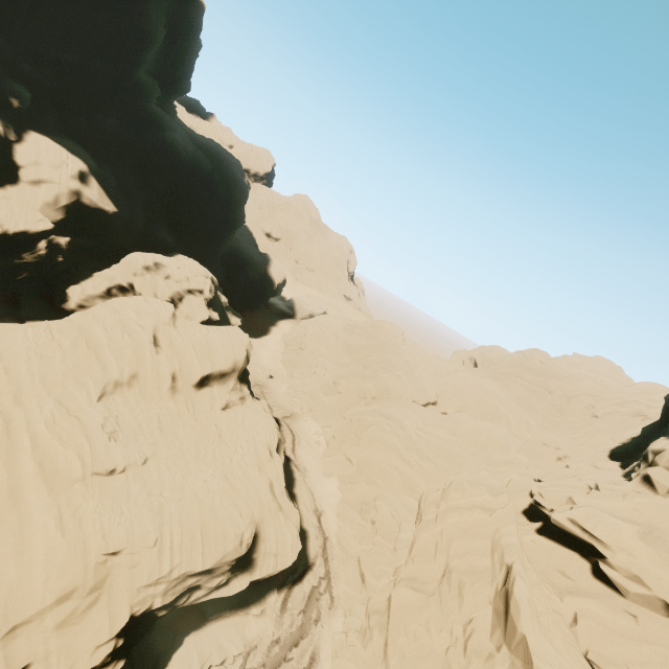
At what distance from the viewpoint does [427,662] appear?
42.4ft

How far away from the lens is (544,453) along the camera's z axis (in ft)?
131

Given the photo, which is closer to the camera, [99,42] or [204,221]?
[99,42]

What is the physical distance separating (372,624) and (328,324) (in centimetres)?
4741

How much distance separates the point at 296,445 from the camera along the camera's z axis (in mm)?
41625

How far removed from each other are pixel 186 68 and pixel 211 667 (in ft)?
244

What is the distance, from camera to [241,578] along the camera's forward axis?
824 inches

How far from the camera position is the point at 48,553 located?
47.4 ft

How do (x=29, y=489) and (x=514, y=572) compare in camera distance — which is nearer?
(x=514, y=572)

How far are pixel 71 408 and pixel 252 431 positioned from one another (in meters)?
12.9

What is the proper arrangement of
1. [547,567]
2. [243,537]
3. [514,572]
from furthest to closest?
[243,537]
[547,567]
[514,572]

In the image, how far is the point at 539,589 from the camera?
12.2 metres

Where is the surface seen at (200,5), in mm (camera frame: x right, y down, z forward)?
(-19702, -48219, 49062)

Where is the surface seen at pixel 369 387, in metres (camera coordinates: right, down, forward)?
(4.77, 7.19, 45.56)

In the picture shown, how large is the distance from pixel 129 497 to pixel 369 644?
1397 cm

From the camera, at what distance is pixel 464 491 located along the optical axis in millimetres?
17297

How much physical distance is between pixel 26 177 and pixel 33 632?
3966 centimetres

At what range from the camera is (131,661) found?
1845cm

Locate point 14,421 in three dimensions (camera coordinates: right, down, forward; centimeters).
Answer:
(-1700, 463, 1775)

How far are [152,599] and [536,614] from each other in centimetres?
1749

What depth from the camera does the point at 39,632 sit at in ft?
44.7

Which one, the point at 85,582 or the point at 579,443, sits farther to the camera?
the point at 579,443

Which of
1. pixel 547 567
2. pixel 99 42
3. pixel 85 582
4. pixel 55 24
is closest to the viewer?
pixel 547 567
